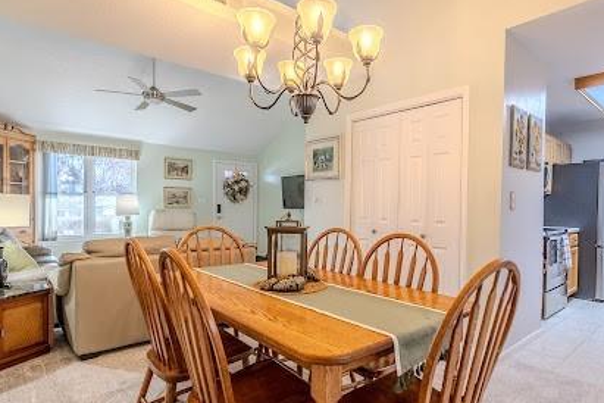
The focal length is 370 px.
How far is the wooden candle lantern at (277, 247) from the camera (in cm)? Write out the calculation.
Edge pixels: (276, 225), (276, 277)
True size ≈ 25.0 cm
Size in the image = 277 − 225 = 52 px
Depth = focal length × true size / size in the image = 370 × 25.0 / 52 = 177.9 cm
